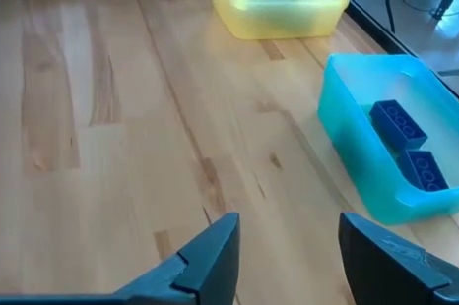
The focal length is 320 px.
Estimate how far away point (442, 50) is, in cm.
253.2
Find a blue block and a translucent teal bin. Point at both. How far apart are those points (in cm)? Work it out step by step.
Blue block: pixel (397, 127), depth: about 35.3 cm
Translucent teal bin: pixel (365, 79), depth: about 37.5 cm
Offset across the image: about 6.6 cm
Depth offset = 37.5 - 35.3 = 2.2 cm
Distance = sqrt(offset across the image^2 + depth offset^2) = sqrt(6.6^2 + 2.2^2) = 7.0 cm
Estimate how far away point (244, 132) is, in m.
0.339
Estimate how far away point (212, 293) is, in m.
0.069
